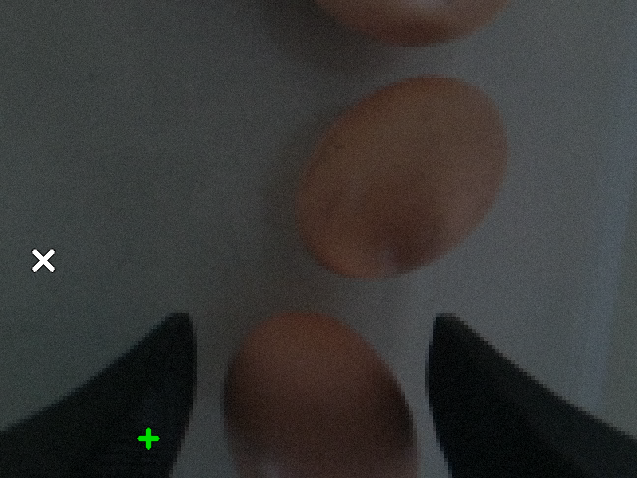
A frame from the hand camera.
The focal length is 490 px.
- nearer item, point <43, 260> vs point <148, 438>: Point <148, 438>
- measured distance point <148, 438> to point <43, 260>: 2.4 inches
